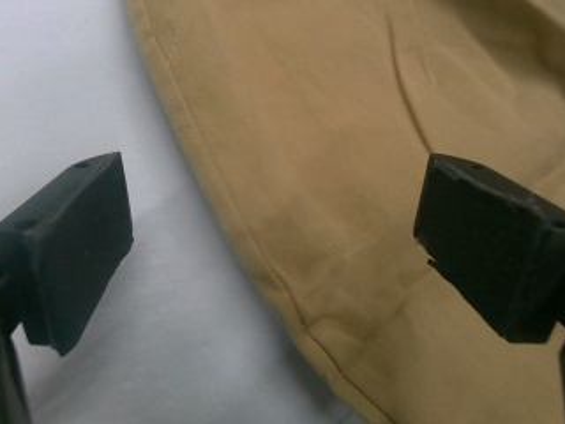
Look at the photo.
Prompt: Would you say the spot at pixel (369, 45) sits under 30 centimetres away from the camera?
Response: yes

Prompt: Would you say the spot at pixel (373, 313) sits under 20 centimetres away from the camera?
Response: yes

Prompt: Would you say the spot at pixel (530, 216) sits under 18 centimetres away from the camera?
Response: yes

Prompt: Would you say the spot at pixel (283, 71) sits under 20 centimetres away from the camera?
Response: yes

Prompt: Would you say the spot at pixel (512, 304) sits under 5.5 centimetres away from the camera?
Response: no

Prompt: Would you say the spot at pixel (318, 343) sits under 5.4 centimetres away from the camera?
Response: no

